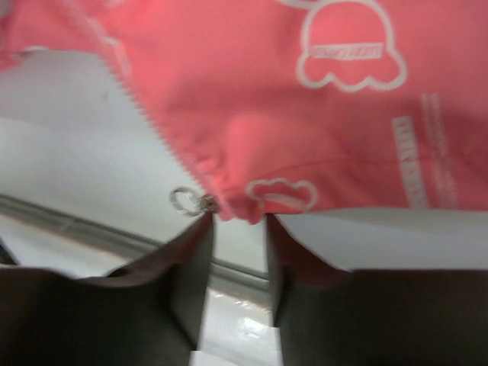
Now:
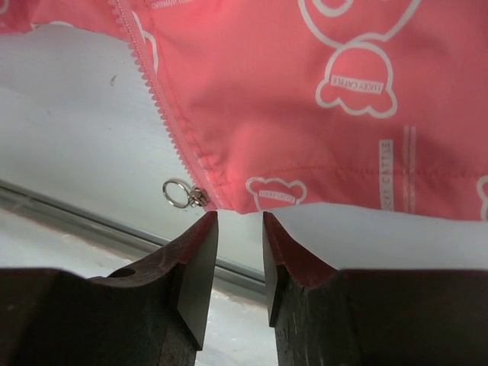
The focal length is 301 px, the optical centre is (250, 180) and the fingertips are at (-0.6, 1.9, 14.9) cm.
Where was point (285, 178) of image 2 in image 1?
[290, 178]
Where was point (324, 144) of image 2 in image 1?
[326, 133]
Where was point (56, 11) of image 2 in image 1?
[29, 36]
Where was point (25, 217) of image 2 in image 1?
[69, 238]
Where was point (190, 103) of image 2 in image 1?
[168, 105]
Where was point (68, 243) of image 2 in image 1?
[106, 260]
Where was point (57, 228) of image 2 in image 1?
[96, 246]
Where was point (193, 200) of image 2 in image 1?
[203, 207]
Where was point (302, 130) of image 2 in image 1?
[297, 120]
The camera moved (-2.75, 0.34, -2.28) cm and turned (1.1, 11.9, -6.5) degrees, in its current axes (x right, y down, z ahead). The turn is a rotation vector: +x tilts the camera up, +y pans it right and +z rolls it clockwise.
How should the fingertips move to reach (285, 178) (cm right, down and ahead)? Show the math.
In image 1: (290, 178)
Lens distortion: small
With the camera's turn undone = (290, 178) rotated by (-1.1, -11.9, 6.5) degrees = (227, 185)
Parallax in x = 227 - 285 = -58 px
Pixels from centre = 227 - 250 = -23 px
Depth = (focal length · move right - pixels from centre · move ahead) / parallax = (301 · (-2.75) - (-23) · (-2.28)) / (-58) = (-827.75 - 52.44) / (-58) = -880.19 / (-58) = 15.2 cm
Right of the camera = (x - centre x) · depth / focal length = (285 - 250) · 15.2 / 301 = 1.8 cm
Down from the camera = (y - centre y) · depth / focal length = (178 - 180) · 15.2 / 301 = -0.1 cm
From the fingertips = (right, down, depth) - fingertips = (1.8, -0.1, 15.2) - (-0.6, 1.9, 14.9) = (2.4, -2.0, 0.3) cm
Between the fingers? no
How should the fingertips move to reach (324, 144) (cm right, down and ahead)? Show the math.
In image 1: (326, 133)
Lens distortion: small
With the camera's turn undone = (326, 133) rotated by (-1.1, -11.9, 6.5) degrees = (266, 145)
Parallax in x = 266 - 324 = -58 px
Pixels from centre = 266 - 250 = 16 px
Depth = (focal length · move right - pixels from centre · move ahead) / parallax = (301 · (-2.75) - 16 · (-2.28)) / (-58) = (-827.75 - (-36.48)) / (-58) = -791.27 / (-58) = 13.6 cm
Right of the camera = (x - centre x) · depth / focal length = (324 - 250) · 13.6 / 301 = 3.3 cm
Down from the camera = (y - centre y) · depth / focal length = (144 - 180) · 13.6 / 301 = -1.6 cm
From the fingertips = (right, down, depth) - fingertips = (3.3, -1.6, 13.6) - (-0.6, 1.9, 14.9) = (3.9, -3.5, -1.3) cm
Between the fingers? no
